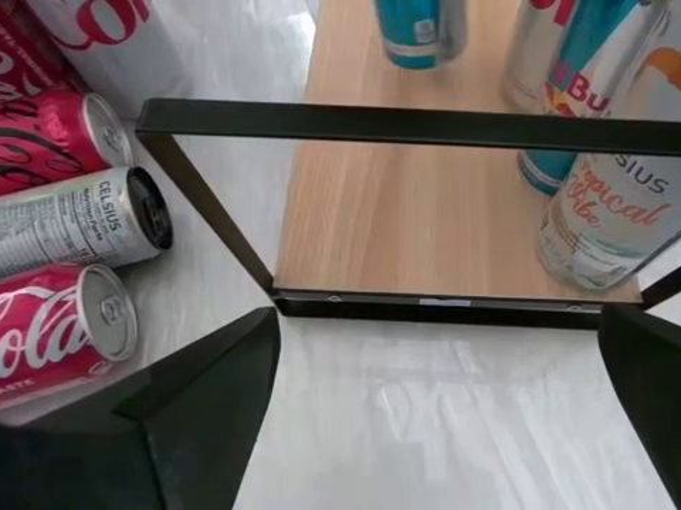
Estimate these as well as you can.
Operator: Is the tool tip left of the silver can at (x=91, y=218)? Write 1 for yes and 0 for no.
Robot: 0
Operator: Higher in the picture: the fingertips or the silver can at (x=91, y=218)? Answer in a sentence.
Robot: In the picture, the silver can at (x=91, y=218) appears higher than the fingertips.
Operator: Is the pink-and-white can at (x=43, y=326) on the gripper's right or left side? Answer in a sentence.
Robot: For alignment with the pink-and-white can at (x=43, y=326), the direction of travel is left.
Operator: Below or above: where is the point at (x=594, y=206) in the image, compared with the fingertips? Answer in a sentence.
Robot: The point at (x=594, y=206) appears above the fingertips in the image.
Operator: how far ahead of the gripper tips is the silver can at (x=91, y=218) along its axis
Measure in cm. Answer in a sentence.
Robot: Along the tool axis, the silver can at (x=91, y=218) sits beyond the tool tip by 14.8 cm.
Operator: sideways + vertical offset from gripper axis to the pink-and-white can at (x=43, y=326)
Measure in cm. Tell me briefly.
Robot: Go 17.9 cm left and 5.2 cm down.
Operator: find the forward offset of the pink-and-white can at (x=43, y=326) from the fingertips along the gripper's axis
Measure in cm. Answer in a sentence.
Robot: Counting only the direction the gripper points, the pink-and-white can at (x=43, y=326) is ahead of the jaw tips by 9.6 cm.
